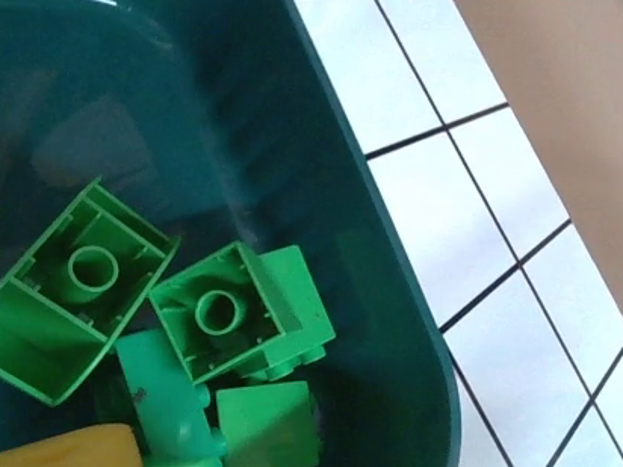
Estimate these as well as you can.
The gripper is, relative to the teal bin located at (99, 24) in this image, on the right.
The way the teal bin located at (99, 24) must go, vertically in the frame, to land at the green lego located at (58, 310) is down.
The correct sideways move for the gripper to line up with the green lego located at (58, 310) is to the left.
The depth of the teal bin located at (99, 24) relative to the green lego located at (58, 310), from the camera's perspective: farther.
